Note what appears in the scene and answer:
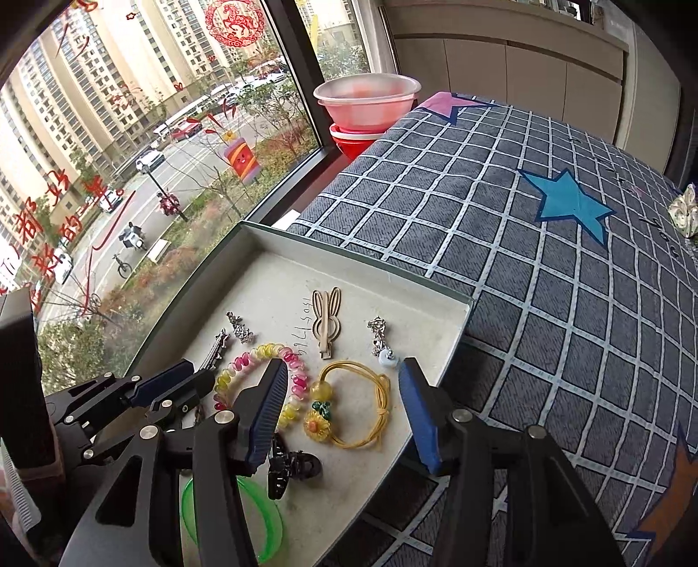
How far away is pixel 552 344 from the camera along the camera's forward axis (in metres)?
0.139

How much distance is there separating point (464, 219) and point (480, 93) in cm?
123.8

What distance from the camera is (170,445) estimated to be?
0.212ft

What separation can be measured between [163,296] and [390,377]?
34.93 inches

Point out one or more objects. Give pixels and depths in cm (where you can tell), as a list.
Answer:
- wooden rabbit clip [327, 319]: 18.8 cm
- shallow grey tray [361, 261]: 17.8 cm
- sunflower [349, 406]: 15.4 cm
- green bangle [262, 524]

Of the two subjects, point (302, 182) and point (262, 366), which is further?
point (302, 182)

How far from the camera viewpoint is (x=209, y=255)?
0.219 meters

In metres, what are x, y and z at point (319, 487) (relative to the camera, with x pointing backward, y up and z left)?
(-0.131, -0.113, 0.013)

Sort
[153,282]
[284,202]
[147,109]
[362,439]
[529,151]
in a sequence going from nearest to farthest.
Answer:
1. [362,439]
2. [529,151]
3. [147,109]
4. [153,282]
5. [284,202]

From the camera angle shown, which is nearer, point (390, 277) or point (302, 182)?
point (390, 277)

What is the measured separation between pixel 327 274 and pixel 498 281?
0.436ft

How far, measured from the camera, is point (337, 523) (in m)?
0.117

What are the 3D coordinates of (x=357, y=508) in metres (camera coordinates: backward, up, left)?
(-0.120, -0.122, -0.009)

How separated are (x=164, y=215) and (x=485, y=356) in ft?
2.893

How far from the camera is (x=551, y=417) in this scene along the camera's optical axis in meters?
0.116

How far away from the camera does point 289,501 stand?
0.128 m

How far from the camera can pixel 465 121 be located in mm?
312

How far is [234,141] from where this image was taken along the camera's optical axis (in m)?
0.766
